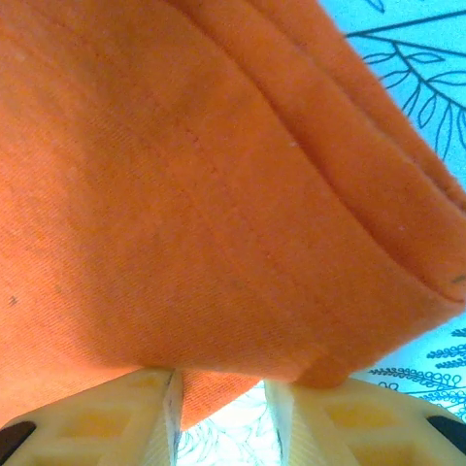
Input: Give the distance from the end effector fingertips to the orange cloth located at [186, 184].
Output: 0.051 m
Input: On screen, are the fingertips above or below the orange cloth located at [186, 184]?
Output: below
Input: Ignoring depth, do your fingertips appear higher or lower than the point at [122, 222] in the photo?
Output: lower
